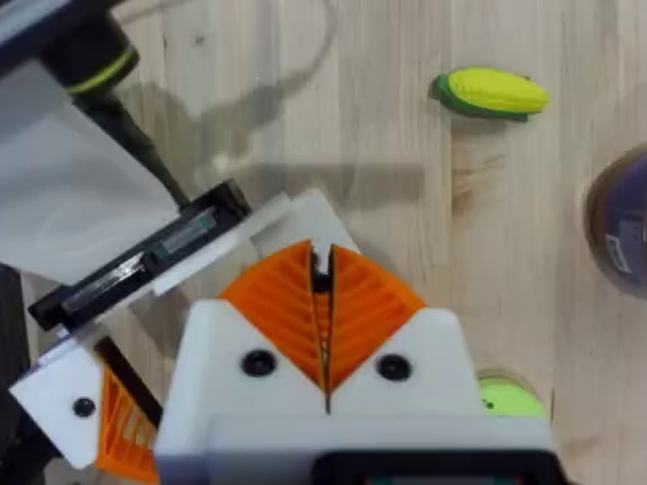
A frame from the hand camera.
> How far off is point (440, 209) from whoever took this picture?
41.7 centimetres.
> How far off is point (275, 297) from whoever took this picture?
17.2 centimetres.
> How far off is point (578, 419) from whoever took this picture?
45.3 centimetres.
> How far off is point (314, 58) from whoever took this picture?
39.3 centimetres.
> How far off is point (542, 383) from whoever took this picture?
44.5 centimetres.
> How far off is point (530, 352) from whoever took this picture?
44.0 centimetres.
